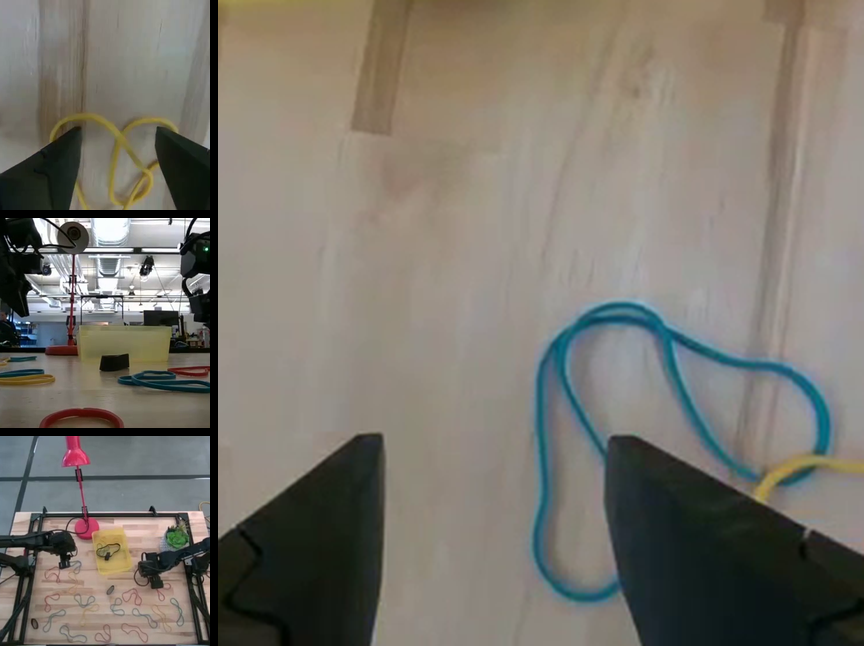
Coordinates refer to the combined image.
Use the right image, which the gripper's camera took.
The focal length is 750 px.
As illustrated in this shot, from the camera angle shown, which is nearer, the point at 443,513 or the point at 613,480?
the point at 613,480

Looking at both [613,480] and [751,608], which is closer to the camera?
[751,608]

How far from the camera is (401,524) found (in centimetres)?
20.0

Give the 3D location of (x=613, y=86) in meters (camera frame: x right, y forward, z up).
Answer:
(0.019, 0.213, 0.066)

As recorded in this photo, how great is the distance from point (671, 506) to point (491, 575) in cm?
12.8

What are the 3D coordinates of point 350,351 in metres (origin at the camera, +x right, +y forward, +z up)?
(-0.054, 0.204, -0.008)

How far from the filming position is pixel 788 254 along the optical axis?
0.210 m

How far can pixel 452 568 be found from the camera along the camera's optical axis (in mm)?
200

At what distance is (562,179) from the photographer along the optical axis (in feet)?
0.691

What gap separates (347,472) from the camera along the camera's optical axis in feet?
0.290

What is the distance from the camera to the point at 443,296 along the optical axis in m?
0.206

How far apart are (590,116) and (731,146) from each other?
0.039m

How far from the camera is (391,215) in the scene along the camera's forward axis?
0.208 metres

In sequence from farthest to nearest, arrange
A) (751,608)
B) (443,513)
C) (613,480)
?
(443,513)
(613,480)
(751,608)

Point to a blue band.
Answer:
(673, 434)

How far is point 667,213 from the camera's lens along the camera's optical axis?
0.211 metres

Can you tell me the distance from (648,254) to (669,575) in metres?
0.133

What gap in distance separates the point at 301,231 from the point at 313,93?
0.041m
